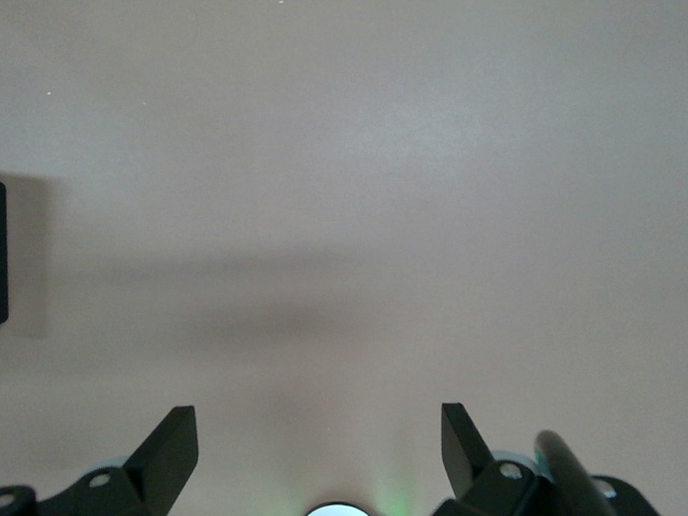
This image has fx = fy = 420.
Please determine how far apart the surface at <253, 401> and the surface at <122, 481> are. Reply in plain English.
Measured in 3D, the distance from the surface at <253, 401> to the surface at <122, 481> is 60.9cm.
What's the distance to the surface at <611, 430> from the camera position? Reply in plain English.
The range from the camera to the surface at <611, 430> is 66.7cm.
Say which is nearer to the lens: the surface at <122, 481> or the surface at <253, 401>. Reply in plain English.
In the comparison between the surface at <122, 481> and the surface at <253, 401>, the closer to the camera is the surface at <122, 481>.
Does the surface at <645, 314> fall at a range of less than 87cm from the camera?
yes
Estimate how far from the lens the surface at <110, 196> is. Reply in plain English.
The picture puts the surface at <110, 196> at a depth of 62.5cm.
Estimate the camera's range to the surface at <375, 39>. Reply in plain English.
The camera sees the surface at <375, 39> at a depth of 57.4cm.
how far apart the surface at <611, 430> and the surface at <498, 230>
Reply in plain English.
The straight-line distance between the surface at <611, 430> and the surface at <498, 230> is 38.3cm.
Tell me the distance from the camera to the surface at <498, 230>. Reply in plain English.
Looking through the camera, the surface at <498, 230> is about 61.5cm away.
